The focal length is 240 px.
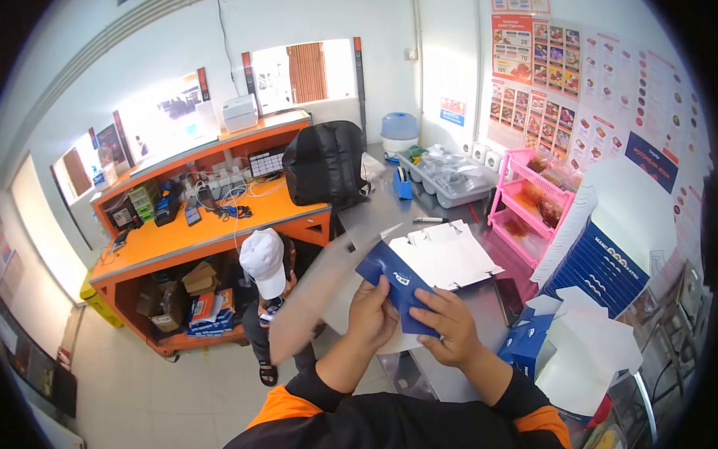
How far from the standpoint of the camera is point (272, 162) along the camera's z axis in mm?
1273

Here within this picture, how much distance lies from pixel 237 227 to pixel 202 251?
187mm

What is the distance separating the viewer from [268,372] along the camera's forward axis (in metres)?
1.17

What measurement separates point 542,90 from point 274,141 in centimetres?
136.6

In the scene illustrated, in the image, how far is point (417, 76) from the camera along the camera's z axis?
128.0cm

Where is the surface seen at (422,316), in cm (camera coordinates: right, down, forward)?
(7.6, 10.9, 26.7)

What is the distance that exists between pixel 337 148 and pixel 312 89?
2055 mm

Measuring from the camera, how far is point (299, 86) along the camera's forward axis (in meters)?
2.47

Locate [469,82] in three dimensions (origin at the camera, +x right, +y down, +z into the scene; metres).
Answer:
(0.528, -0.678, 0.914)

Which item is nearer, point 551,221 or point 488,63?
point 551,221

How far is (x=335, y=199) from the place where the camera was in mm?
1022

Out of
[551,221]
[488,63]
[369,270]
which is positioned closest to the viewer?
[369,270]

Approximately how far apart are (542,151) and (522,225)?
318 millimetres

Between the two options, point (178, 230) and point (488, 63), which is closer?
point (488, 63)

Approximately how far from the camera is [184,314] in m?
1.32

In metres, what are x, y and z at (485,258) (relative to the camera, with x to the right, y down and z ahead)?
(0.415, 0.111, 0.709)

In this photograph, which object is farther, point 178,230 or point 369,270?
point 178,230

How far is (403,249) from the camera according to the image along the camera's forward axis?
80.8 cm

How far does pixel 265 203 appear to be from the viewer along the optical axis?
1.07 meters

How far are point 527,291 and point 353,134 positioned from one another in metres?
0.95

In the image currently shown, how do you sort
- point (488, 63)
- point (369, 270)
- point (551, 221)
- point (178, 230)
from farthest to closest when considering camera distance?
1. point (178, 230)
2. point (488, 63)
3. point (551, 221)
4. point (369, 270)

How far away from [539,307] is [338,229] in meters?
0.84

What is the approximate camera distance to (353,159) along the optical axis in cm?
103.1
